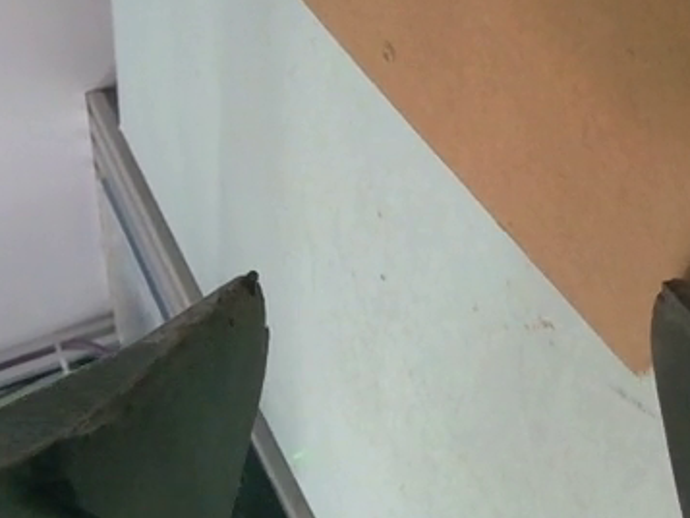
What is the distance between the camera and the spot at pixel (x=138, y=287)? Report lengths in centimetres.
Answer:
64.3 centimetres
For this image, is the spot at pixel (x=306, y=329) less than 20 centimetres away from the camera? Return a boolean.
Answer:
false
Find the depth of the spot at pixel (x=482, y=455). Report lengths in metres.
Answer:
0.237 metres
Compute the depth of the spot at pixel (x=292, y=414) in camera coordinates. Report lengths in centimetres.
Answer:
39.4 centimetres
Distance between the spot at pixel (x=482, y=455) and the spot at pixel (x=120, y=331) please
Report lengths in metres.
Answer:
0.628 metres
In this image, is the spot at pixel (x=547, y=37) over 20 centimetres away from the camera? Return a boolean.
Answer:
false
